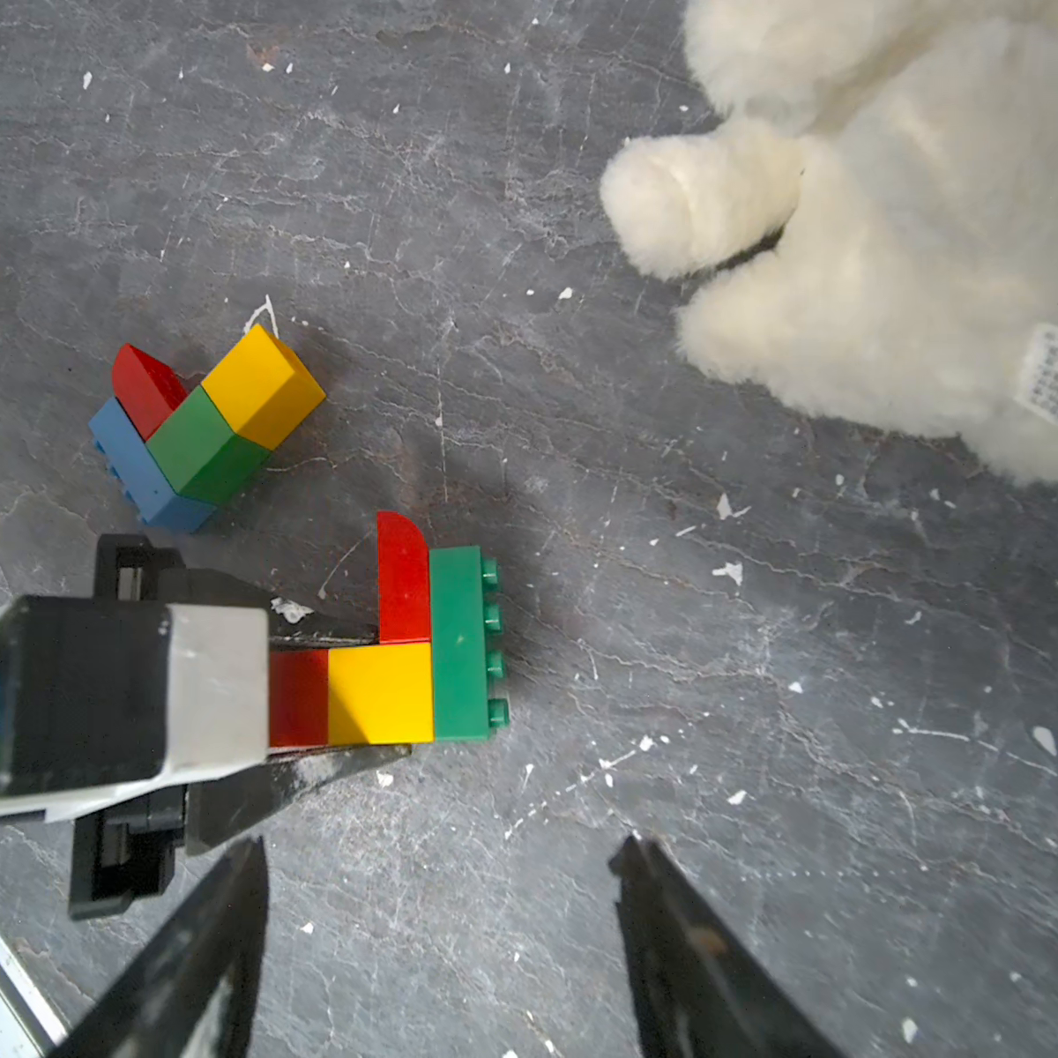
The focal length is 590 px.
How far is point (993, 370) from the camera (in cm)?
14.2
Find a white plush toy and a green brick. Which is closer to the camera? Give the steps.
White plush toy: at (996, 163), depth: about 12.4 cm
Green brick: at (209, 460), depth: about 26.9 cm
Depths: 12.4 < 26.9
Closer to the camera: white plush toy
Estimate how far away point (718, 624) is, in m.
0.23
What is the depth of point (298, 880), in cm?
26.7
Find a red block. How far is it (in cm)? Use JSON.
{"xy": [150, 391], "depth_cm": 28.2}
